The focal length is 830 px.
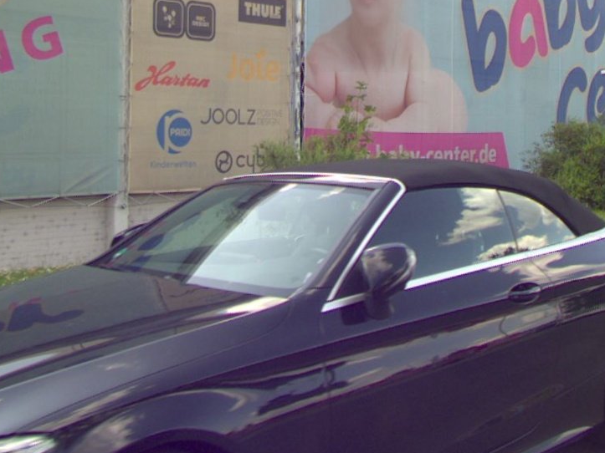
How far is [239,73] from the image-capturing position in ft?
47.2

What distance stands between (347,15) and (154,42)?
4.63m

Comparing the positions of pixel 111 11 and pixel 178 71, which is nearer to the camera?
pixel 111 11

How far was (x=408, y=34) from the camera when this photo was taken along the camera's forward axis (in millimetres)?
17509

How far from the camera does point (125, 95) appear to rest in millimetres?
12851

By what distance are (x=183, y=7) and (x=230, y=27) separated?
102 cm

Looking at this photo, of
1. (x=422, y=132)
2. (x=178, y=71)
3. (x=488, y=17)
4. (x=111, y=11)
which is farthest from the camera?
(x=488, y=17)

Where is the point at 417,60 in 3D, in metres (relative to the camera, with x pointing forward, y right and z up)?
(17.74, 2.47, 3.44)

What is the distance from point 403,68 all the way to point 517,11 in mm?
4590

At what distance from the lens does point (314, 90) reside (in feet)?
51.4

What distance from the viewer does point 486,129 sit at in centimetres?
1963

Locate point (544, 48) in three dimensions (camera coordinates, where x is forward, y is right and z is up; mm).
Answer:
(21093, 6119, 4368)

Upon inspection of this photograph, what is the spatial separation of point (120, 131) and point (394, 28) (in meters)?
6.98

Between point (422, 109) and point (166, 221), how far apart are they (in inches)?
575

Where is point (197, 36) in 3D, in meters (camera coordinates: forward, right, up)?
(13.66, -1.77, 3.07)

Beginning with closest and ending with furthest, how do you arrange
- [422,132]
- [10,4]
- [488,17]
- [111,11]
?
[10,4] → [111,11] → [422,132] → [488,17]

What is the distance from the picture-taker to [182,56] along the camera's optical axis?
1355cm

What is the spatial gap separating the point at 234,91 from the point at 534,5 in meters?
9.90

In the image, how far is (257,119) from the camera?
48.4 feet

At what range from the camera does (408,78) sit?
17580mm

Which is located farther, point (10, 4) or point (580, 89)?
point (580, 89)

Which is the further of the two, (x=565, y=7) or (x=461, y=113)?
(x=565, y=7)

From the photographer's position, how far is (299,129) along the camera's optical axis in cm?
1536
